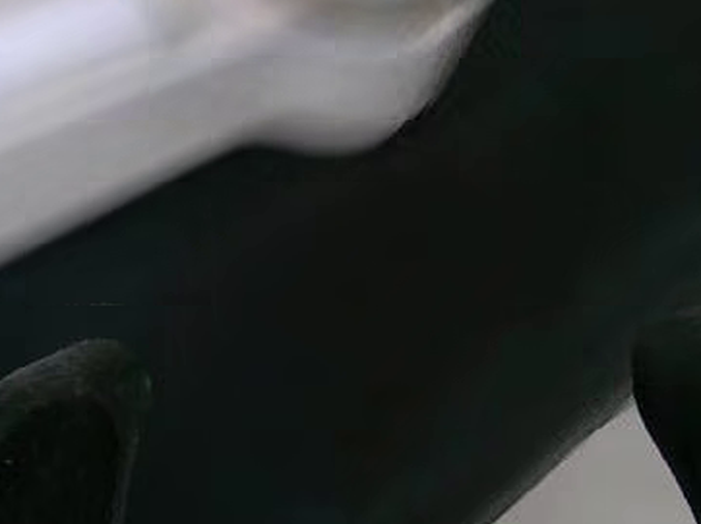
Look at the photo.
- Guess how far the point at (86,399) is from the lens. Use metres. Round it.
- About 0.08 m.
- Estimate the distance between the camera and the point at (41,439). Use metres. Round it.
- About 0.07 m.
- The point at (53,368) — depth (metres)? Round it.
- About 0.09 m.
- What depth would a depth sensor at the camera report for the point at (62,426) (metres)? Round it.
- About 0.08 m.
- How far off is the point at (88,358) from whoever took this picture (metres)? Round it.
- About 0.09 m.
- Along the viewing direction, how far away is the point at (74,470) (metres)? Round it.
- About 0.08 m.
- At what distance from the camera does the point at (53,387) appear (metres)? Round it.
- About 0.08 m.
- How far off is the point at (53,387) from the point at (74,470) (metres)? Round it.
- About 0.01 m.
